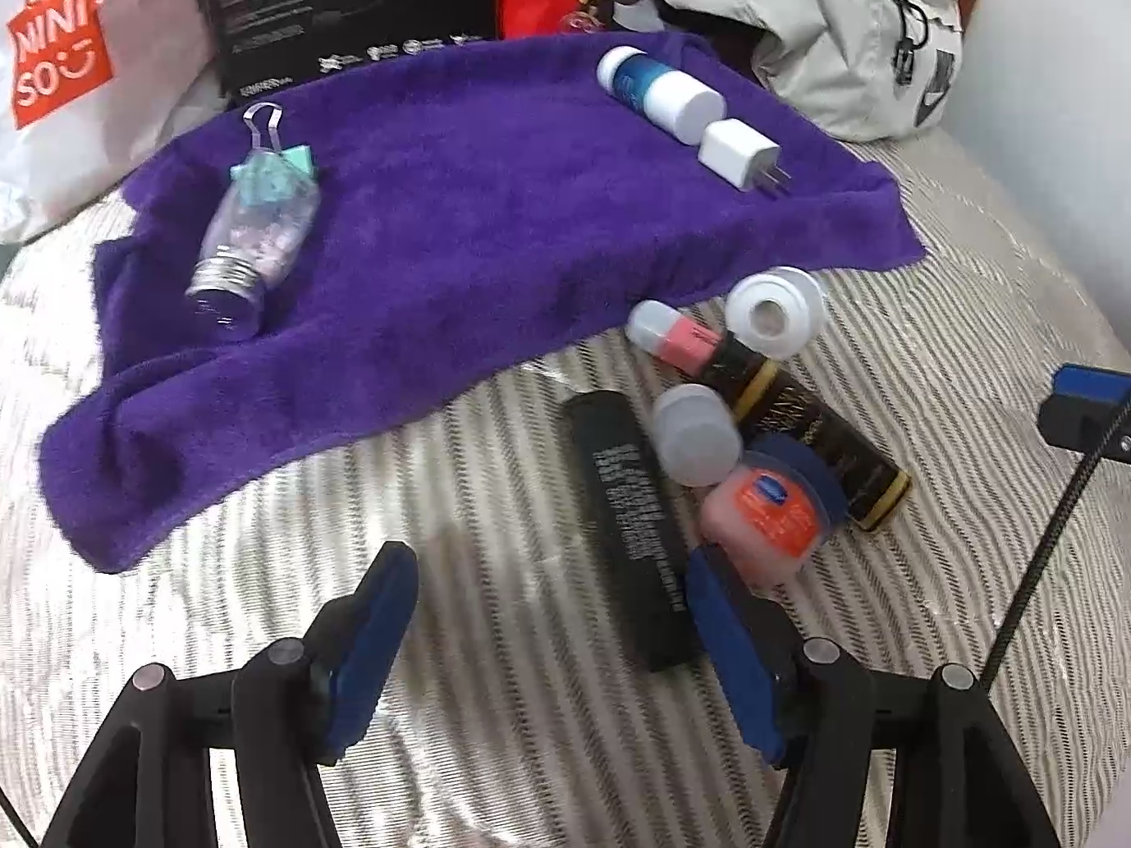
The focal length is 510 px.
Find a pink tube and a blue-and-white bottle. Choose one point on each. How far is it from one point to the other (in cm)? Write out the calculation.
Pink tube: at (678, 336), depth ≈ 15.7 cm
Blue-and-white bottle: at (657, 86), depth ≈ 21.8 cm
Gap in the image plane ≈ 14.9 cm
Depth gap = 21.8 − 15.7 = 6.1 cm
Total distance = √(gap in the image plane² + depth gap²) = √(14.9² + 6.1²) = 16.1 cm
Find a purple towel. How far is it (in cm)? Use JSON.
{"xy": [477, 222], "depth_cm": 19.2}
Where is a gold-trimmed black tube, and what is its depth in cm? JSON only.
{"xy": [813, 435], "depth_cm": 13.3}
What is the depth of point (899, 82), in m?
0.22
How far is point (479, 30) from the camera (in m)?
0.29
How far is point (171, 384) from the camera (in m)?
0.11
